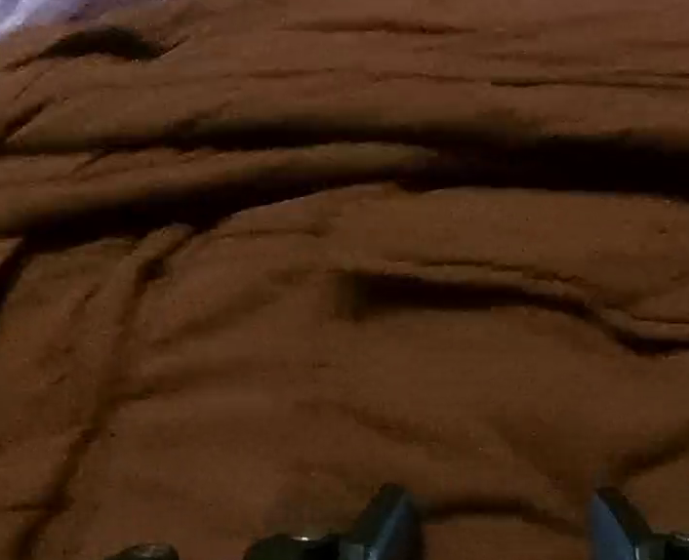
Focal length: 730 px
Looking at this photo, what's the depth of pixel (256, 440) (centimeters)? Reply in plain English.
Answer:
Somewhere near 16.7 centimeters.
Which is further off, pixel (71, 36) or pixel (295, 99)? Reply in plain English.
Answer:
It would be pixel (71, 36).
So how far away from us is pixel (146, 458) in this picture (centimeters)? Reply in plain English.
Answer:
The depth is 17.0 centimeters.
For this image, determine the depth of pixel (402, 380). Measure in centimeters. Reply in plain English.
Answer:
Somewhere near 17.3 centimeters.
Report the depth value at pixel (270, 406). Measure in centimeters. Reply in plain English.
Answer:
The camera is 17.5 centimeters from pixel (270, 406).
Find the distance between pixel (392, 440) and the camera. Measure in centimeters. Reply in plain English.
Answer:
That's 16.1 centimeters.
